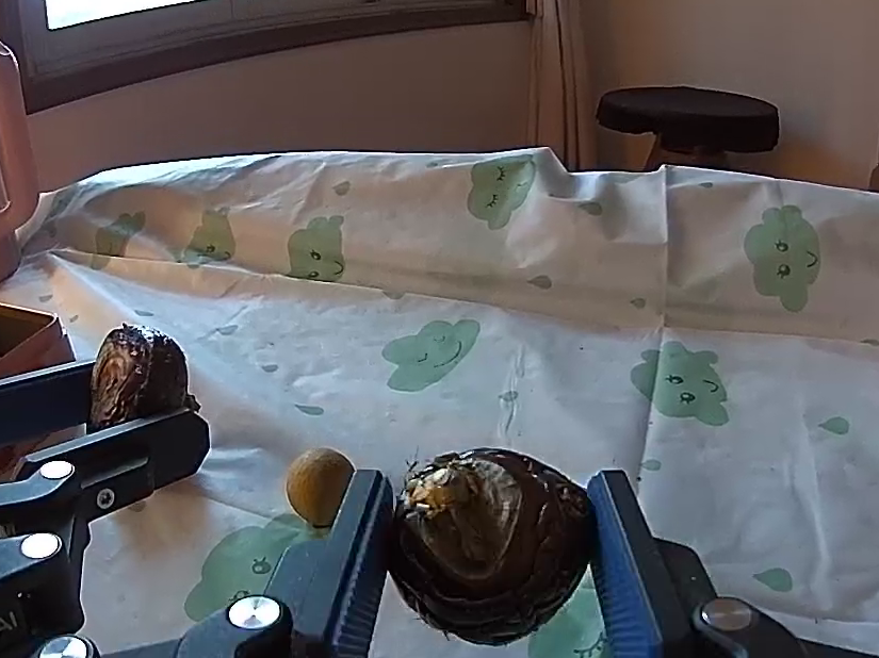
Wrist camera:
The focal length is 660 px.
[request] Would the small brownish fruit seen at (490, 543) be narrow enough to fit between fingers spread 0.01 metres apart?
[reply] No.
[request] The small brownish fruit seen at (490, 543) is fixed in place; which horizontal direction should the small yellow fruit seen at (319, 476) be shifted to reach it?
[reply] Right.
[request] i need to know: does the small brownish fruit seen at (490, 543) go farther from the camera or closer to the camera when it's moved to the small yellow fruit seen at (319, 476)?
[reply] Farther.
